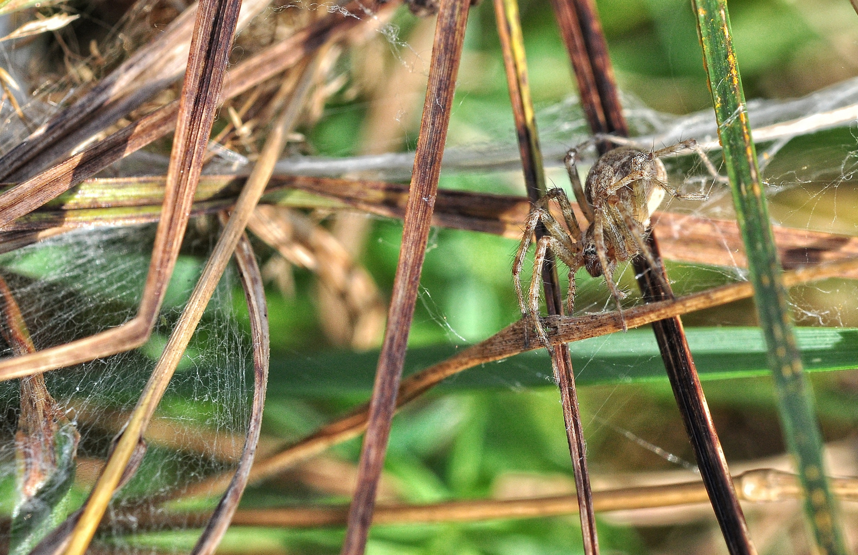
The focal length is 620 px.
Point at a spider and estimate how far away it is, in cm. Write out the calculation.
Pixel: (605, 217)
Edges: (519, 306), (687, 139)
Span in the image = √((687 - 519)² + (306 - 139)²) = 237 px
Physical span ≈ 1.9 cm
Distance = focal length × physical span / span in the image = 620 × 1.9 / 237 = 5.0 cm
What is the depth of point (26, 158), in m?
0.047
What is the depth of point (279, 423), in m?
0.069
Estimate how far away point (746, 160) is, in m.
0.036
